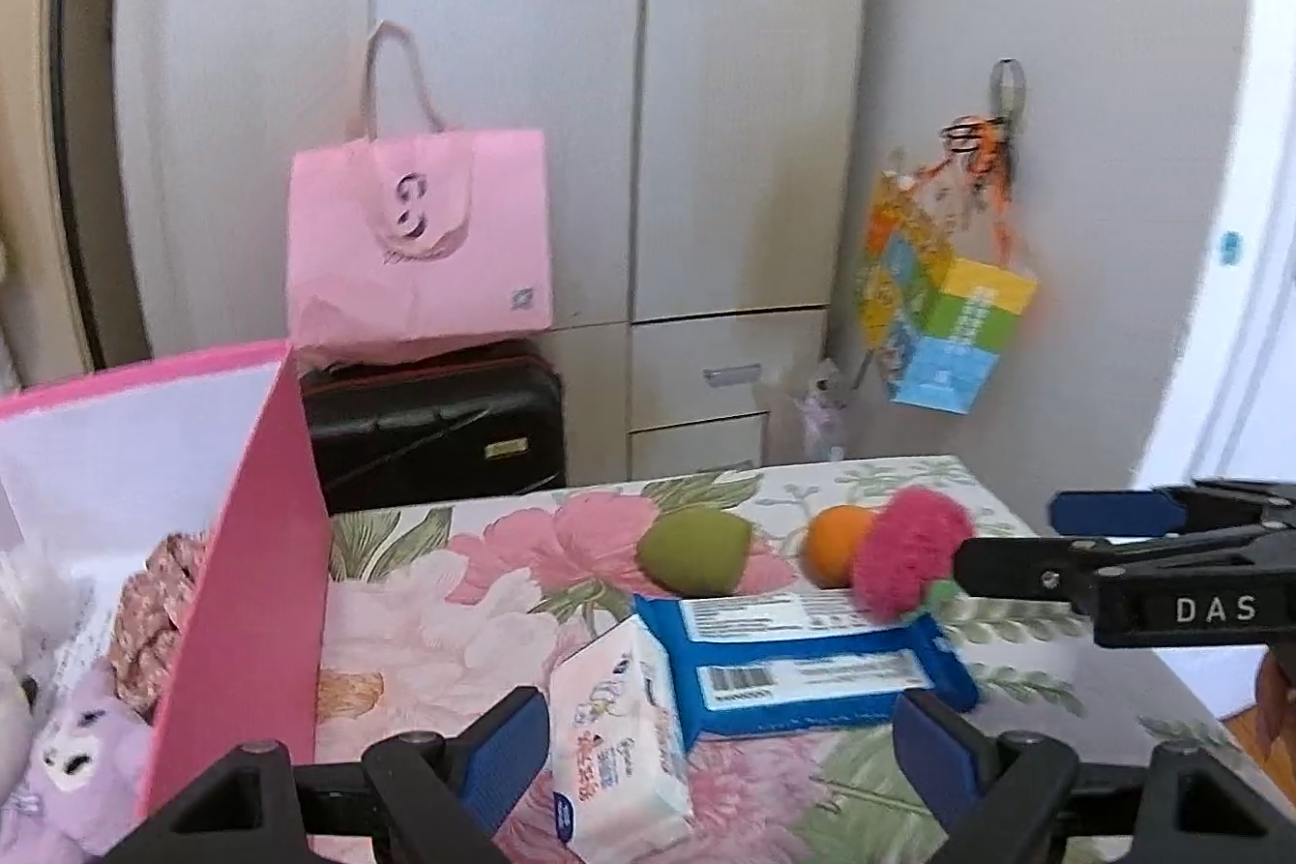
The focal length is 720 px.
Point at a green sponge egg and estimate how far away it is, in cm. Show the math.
Location: (692, 551)
Opposite edges: (640, 539), (746, 563)
Size in the image = sqrt((746 - 640)^2 + (563 - 539)^2) = 109 px
Actual size ≈ 5.0 cm
Depth = focal length * actual size / size in the image = 720 * 5.0 / 109 = 33.0 cm
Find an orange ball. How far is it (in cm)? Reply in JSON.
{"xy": [837, 530], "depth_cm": 33.3}
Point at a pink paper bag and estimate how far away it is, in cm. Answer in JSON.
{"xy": [417, 251], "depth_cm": 72.5}
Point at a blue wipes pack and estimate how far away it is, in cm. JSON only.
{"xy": [755, 661], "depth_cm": 27.7}
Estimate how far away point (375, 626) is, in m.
0.294
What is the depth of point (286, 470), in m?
0.252
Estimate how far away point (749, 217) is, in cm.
100.0
